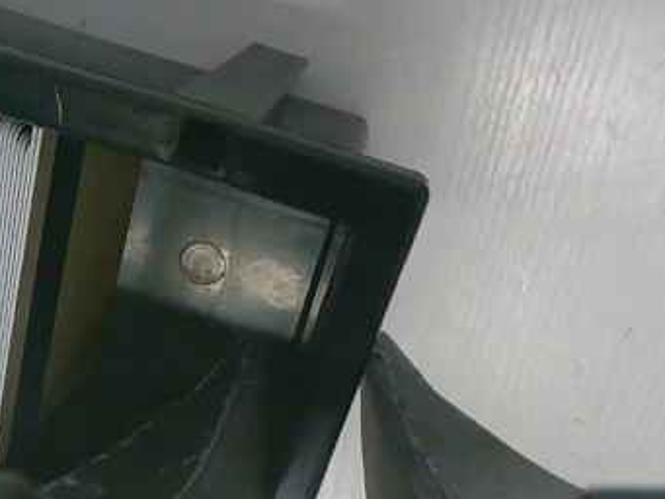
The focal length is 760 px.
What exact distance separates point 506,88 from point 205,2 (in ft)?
0.244

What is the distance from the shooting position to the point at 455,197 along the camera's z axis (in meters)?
0.193

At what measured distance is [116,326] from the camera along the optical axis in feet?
0.644

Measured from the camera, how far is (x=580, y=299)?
0.657ft

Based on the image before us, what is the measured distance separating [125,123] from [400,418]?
0.195ft

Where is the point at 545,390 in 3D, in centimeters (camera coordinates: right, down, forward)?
(5.9, 3.9, 21.1)

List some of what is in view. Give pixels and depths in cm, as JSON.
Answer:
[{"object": "yellow-orange card", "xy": [96, 252], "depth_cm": 17.3}]

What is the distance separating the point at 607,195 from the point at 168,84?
0.109 m

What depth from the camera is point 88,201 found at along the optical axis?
0.520 ft

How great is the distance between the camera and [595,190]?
0.189m

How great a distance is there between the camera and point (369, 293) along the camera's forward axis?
122 mm

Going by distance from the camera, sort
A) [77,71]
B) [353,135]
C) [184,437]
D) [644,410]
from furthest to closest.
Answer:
[644,410] > [353,135] > [77,71] > [184,437]

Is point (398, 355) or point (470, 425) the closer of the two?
point (470, 425)

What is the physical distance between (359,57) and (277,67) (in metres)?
0.025

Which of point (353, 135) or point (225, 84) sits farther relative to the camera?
point (353, 135)

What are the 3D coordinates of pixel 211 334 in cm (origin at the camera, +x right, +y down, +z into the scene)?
(-3.1, 2.1, 19.5)

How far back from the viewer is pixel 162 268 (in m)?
0.192

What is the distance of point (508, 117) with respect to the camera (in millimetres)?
185
